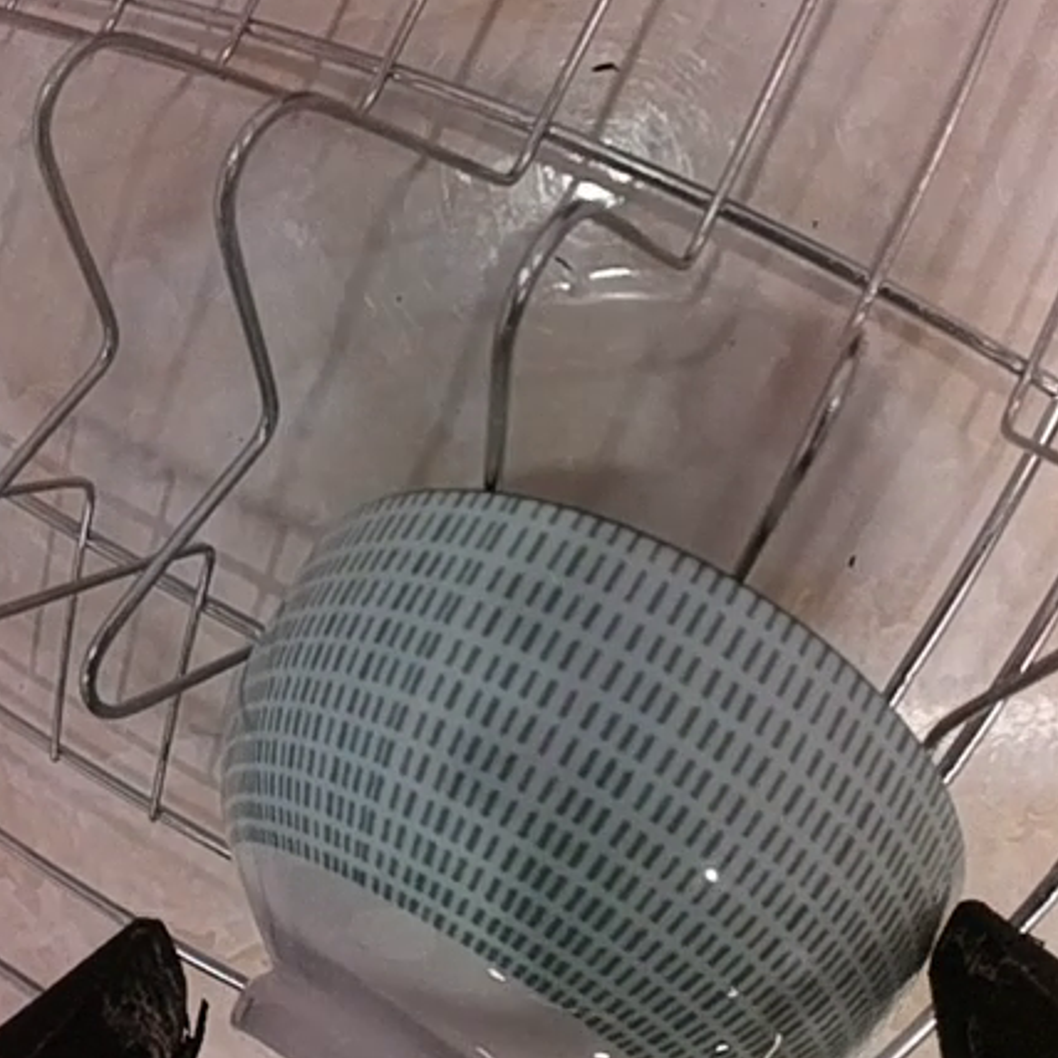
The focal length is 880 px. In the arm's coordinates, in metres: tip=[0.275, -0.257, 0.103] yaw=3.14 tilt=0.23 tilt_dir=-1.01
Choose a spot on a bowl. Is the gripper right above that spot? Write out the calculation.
Bowl: pixel (595, 856)
Going straight down, the gripper lands at: (556, 970)
Error right in the image ≈ 0.005 m
Error up in the image ≈ 0.025 m
Image right, in the arm's axes = (cos(yaw), sin(yaw)) = (cos(3.14), sin(3.14)) = (-1.000, 0.002)
Image up, in the arm's axes = (-sin(yaw), cos(yaw)) = (-0.002, -1.000)
Move = error right × image right + error up × image up = 0.005 × (-1.000, 0.002) + 0.025 × (-0.002, -1.000) = (-0.005, -0.025) m
New position = tip + move = (0.275, -0.257) + (-0.005, -0.025) = (0.270, -0.282) m
Distance to move = √((-0.005)² + (-0.025)²) = 0.025 m
Lined up (within 0.02 m)? 0.025 ≥ 0.02, so no
